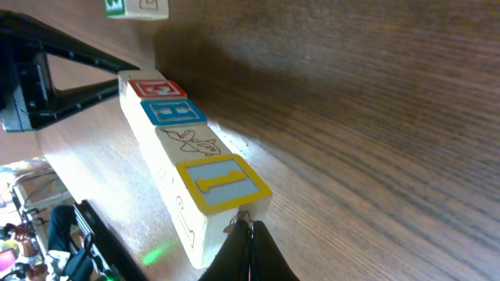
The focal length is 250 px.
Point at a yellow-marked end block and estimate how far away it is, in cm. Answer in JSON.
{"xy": [224, 184], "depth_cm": 10.1}
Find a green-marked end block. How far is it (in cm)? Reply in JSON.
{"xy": [113, 12], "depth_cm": 16.0}
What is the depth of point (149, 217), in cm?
29.9
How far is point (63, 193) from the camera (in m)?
1.92
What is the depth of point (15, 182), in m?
1.89
